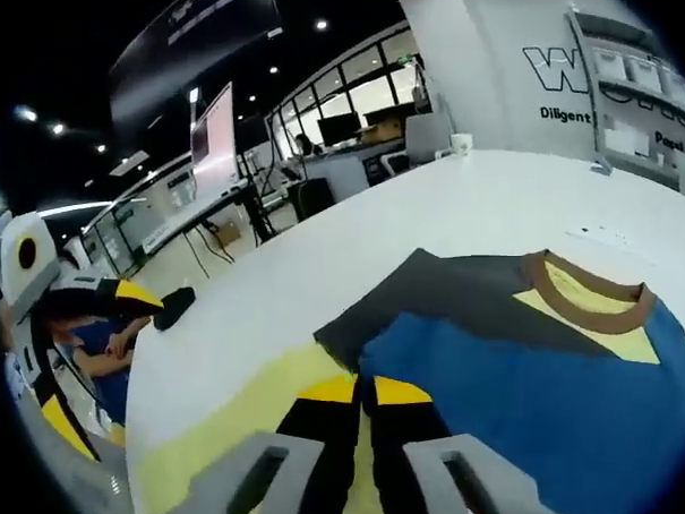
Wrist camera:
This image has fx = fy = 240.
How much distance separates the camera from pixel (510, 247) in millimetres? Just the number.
221
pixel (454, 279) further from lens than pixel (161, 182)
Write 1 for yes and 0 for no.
0
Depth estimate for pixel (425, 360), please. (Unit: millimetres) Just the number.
139
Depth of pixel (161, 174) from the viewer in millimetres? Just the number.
4369
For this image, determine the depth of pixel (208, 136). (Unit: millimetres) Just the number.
512
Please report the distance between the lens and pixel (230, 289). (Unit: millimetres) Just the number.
345
